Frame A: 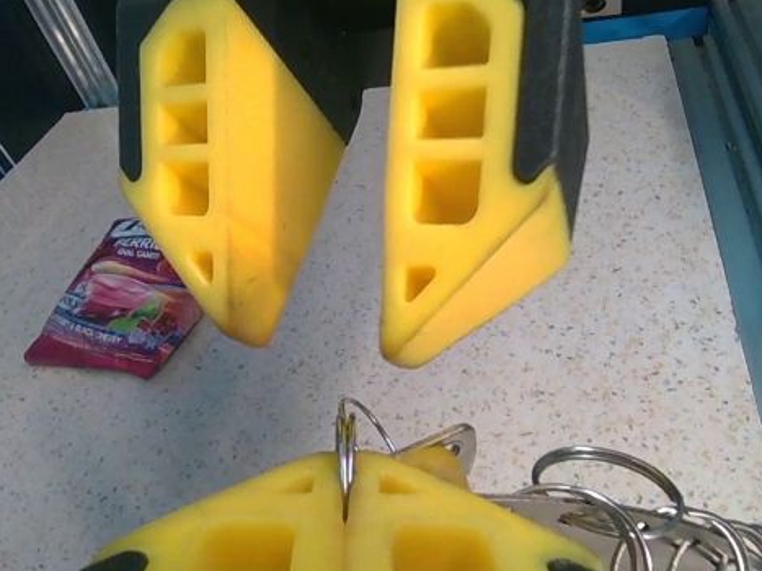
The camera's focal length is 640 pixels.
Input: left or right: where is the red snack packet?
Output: left
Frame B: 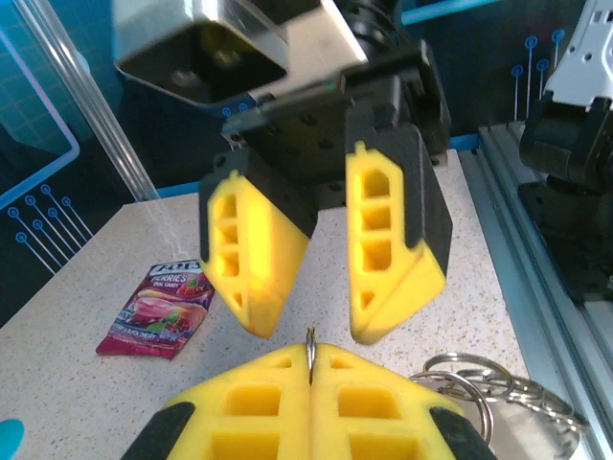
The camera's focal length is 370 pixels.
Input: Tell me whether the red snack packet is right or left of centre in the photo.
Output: left
